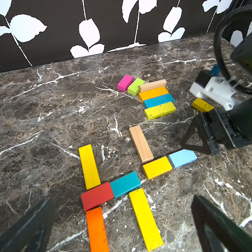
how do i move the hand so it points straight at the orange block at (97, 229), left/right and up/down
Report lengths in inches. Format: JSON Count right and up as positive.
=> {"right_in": -1.7, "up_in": -7.2}
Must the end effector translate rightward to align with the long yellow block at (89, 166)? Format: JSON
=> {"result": false}
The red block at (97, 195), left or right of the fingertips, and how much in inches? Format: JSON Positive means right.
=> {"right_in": -1.9}
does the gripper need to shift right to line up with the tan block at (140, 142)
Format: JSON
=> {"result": true}
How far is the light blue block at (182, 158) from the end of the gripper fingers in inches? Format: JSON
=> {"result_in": 10.6}
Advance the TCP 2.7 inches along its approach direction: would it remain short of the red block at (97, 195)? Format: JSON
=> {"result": true}
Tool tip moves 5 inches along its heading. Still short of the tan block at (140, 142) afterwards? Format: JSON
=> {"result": true}
